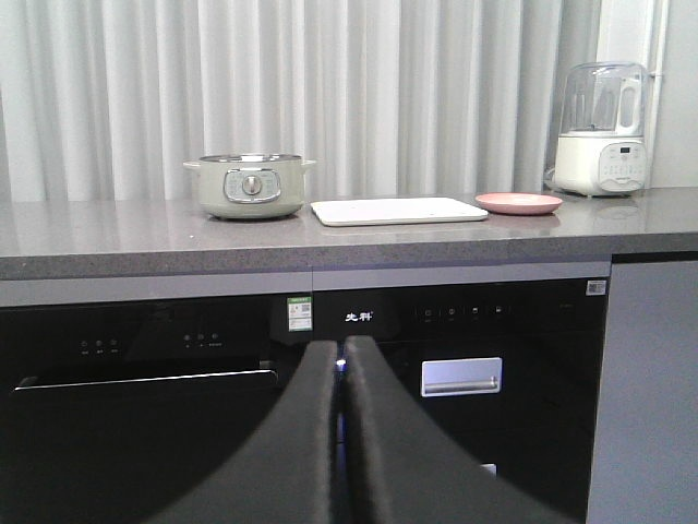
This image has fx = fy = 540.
Q: What depth does the camera see the spot at column 267, row 461 at? Report lengths in inches. Just the number.
A: 2.8
Q: I want to know how far the spot at column 65, row 189 is from the camera. Report lengths in inches. Just the number.
A: 60.6
Q: What's the depth to the spot at column 663, row 406? Report lengths in inches. Just the number.
A: 44.8
Q: Who's farther from the camera here, the spot at column 237, row 495 or the spot at column 654, row 484?
A: spot at column 654, row 484
Q: Tell me the distance between the spot at column 143, row 425 and the spot at column 237, row 495. Report lengths in inches. Just the number.
A: 40.5
Q: Looking at this photo, what's the depth of the spot at column 630, row 331? Report lengths in inches. Just the number.
A: 42.8
Q: The spot at column 143, row 425 is how far from the camera? Report lengths in inches. Just the number.
A: 38.8
